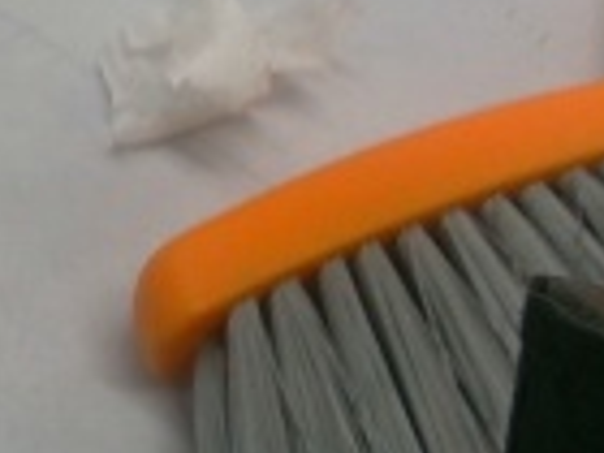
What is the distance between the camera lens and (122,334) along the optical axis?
0.491 ft

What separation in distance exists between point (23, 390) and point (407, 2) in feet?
0.392

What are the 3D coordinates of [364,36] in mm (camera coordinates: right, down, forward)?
(12, -39, 202)

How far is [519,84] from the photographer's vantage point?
0.202m

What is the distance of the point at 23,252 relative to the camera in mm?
155

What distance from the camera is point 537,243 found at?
157 millimetres

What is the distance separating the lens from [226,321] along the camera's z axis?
143 mm

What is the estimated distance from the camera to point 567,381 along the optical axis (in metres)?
0.092

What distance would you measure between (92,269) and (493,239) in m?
0.065

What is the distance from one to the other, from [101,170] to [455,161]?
0.200 ft

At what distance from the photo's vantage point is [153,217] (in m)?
0.164

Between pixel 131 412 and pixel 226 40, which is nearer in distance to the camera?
pixel 131 412

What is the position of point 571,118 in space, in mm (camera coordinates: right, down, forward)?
(44, -18, 171)

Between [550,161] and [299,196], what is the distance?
0.140ft

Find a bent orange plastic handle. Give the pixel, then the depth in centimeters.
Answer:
(502,157), 16.3 centimeters

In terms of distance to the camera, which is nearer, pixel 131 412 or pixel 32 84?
pixel 131 412

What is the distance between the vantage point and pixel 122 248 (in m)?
0.159
